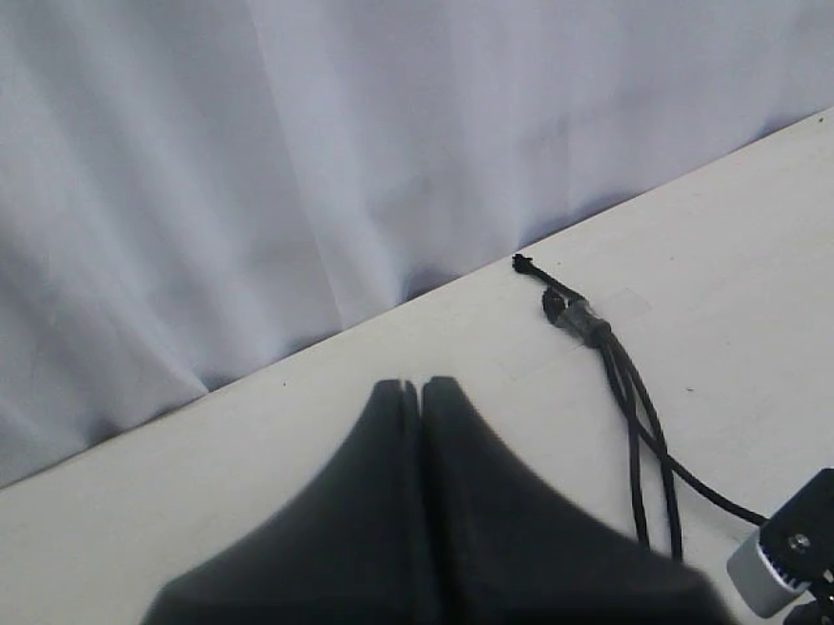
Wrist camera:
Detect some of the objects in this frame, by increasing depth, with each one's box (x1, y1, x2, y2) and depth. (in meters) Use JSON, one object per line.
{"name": "white curtain", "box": [0, 0, 834, 484], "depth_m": 0.460}
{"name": "black cable", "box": [599, 346, 650, 548], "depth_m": 0.488}
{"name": "black cable", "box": [609, 333, 683, 561], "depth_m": 0.511}

